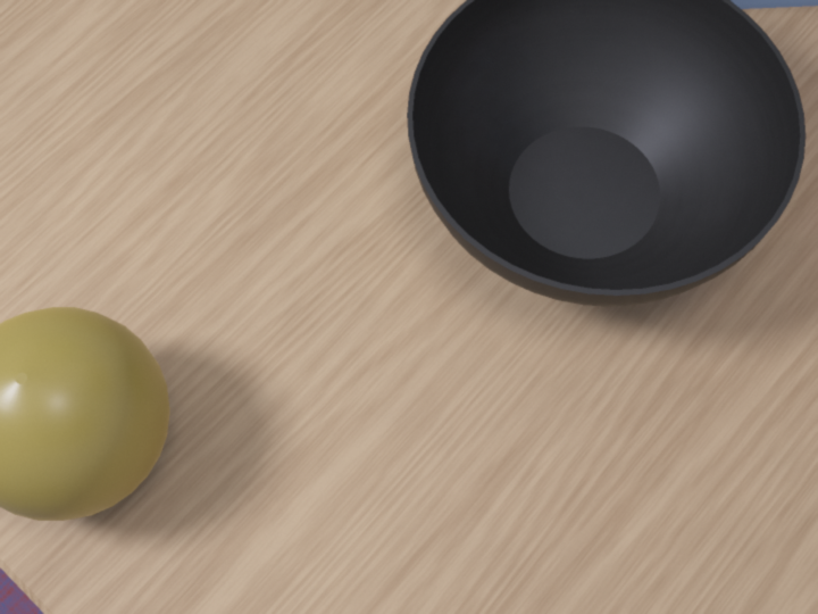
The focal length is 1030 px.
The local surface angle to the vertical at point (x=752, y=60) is 15 deg.
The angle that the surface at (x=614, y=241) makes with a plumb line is 90 deg.
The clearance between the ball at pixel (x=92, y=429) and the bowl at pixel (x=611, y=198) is 0.086m.
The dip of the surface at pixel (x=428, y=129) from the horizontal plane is 64 deg.
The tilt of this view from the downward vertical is 23 deg.
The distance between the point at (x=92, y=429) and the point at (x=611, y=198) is 0.172m.
